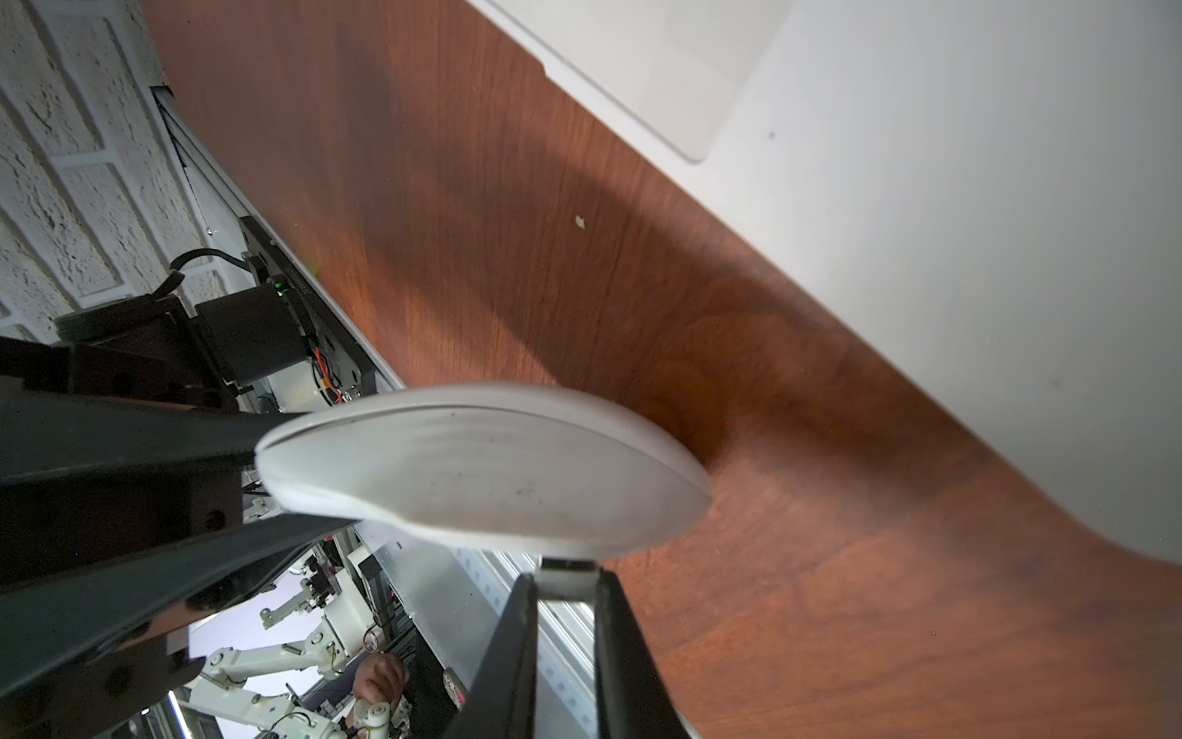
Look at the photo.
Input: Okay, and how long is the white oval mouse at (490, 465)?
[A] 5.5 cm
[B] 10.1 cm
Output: [B] 10.1 cm
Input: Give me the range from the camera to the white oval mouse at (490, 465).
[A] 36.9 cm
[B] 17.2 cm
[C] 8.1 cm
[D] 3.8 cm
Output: [C] 8.1 cm
